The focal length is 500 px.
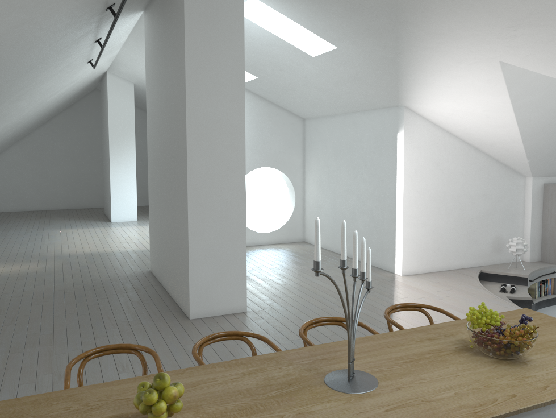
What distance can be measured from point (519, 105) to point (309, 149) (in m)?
4.89

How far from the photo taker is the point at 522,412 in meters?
2.25

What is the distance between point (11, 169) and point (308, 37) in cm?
1326

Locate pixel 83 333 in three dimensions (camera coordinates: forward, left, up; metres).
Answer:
(5.43, 2.09, -1.33)

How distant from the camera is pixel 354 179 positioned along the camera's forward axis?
896 cm

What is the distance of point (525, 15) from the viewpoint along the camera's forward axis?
14.1ft

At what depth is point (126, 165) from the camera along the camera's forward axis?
13995 millimetres

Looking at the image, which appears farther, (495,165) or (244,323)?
(495,165)

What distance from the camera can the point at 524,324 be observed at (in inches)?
106

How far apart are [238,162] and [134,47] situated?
560cm

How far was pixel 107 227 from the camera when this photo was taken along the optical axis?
12997 mm

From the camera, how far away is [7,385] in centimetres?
424

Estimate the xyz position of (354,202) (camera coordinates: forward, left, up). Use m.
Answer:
(9.00, -1.37, 0.11)

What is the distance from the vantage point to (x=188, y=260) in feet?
19.0

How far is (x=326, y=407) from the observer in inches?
89.0

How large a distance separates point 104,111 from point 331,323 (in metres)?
12.9

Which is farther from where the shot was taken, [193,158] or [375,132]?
[375,132]

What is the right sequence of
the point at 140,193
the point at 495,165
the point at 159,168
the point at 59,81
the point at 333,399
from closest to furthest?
the point at 333,399
the point at 159,168
the point at 495,165
the point at 59,81
the point at 140,193

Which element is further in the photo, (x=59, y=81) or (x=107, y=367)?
(x=59, y=81)

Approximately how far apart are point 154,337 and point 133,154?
378 inches

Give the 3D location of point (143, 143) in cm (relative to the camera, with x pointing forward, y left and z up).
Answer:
(1808, 486, 238)

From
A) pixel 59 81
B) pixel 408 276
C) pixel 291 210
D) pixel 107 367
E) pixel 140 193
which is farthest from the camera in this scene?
pixel 140 193

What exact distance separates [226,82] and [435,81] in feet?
8.64
